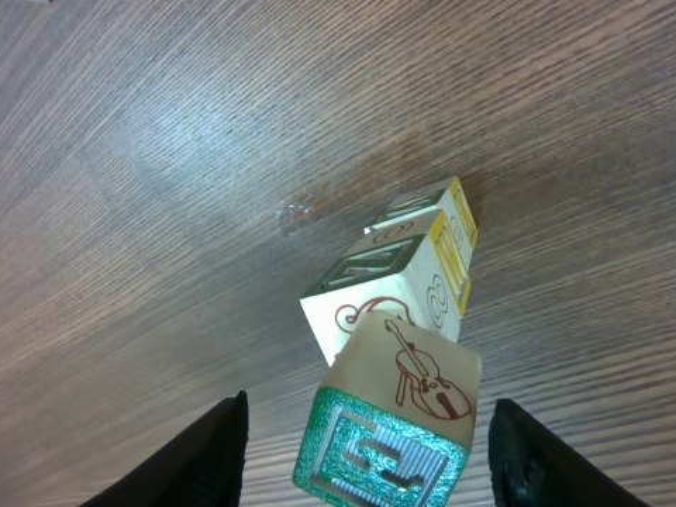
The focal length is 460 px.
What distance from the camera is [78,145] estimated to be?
0.290m

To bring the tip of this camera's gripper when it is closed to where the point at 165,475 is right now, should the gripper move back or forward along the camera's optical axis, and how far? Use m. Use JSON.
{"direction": "back", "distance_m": 0.031}

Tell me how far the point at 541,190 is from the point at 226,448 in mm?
173

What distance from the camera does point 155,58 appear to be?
0.249 meters

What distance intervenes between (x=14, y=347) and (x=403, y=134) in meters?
0.368

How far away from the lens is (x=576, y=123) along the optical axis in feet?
0.606

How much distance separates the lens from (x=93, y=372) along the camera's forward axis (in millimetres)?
363

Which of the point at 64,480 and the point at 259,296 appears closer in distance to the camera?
the point at 259,296

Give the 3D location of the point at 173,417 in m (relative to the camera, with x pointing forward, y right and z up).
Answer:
(0.346, -0.121, -0.122)

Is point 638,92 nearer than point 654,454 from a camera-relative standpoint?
Yes

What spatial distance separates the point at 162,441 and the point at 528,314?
0.294 metres

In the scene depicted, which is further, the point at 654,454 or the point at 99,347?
the point at 99,347

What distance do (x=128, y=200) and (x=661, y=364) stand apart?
306 millimetres

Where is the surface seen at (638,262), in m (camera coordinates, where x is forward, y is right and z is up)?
(0.194, 0.134, -0.004)

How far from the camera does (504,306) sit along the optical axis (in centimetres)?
22.4

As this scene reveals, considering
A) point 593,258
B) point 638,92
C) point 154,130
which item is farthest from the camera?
point 154,130

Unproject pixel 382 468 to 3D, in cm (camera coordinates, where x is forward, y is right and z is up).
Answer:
(8.6, 0.9, -4.1)

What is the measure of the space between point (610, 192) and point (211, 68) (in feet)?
0.660

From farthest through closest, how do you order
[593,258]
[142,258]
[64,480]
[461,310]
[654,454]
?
[64,480] → [142,258] → [654,454] → [593,258] → [461,310]

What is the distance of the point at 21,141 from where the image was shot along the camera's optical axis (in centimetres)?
30.6

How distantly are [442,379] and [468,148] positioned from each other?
13.9 centimetres

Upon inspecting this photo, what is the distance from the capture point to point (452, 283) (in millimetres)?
141

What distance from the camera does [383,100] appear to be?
0.695ft

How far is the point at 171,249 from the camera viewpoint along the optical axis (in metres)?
0.291

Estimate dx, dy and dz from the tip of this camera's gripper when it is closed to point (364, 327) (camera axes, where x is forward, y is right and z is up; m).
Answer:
(0.010, 0.000, 0.018)

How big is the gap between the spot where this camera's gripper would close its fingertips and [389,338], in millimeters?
18

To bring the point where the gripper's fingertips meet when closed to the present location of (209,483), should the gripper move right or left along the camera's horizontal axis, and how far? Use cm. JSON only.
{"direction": "left", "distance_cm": 2.7}
